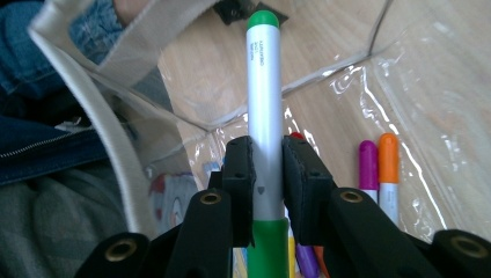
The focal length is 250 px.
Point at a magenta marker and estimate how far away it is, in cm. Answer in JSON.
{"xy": [369, 168], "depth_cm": 23.2}
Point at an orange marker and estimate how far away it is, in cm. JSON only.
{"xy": [387, 162], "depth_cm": 22.9}
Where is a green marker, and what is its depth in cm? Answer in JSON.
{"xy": [264, 87], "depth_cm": 11.6}
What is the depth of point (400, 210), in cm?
23.3
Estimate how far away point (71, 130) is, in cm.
37.7
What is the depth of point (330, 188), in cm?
7.7
